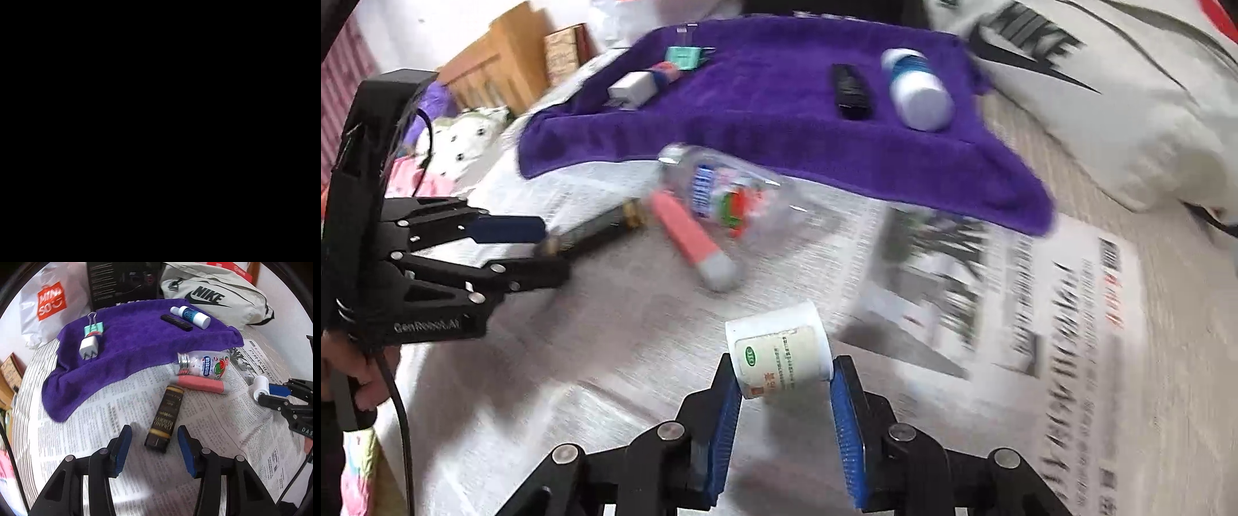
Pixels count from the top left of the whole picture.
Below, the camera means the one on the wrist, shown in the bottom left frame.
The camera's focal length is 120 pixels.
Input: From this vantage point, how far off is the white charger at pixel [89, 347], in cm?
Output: Approx. 15.5 cm
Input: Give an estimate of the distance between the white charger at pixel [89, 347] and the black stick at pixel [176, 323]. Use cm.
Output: Approx. 18.2 cm
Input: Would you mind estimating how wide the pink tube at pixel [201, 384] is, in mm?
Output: Approx. 18 mm
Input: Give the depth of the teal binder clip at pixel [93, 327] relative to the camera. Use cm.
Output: Approx. 19.8 cm
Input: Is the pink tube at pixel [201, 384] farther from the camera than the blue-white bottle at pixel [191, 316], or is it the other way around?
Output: The blue-white bottle
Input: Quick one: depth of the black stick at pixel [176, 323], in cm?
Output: Approx. 22.0 cm
